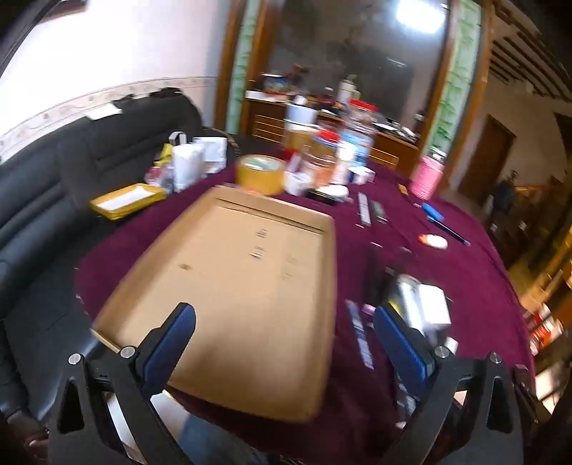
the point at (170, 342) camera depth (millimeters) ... 74
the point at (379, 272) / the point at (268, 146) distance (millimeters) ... 1270
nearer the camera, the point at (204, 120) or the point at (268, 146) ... point at (268, 146)
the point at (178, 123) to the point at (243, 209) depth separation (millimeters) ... 768
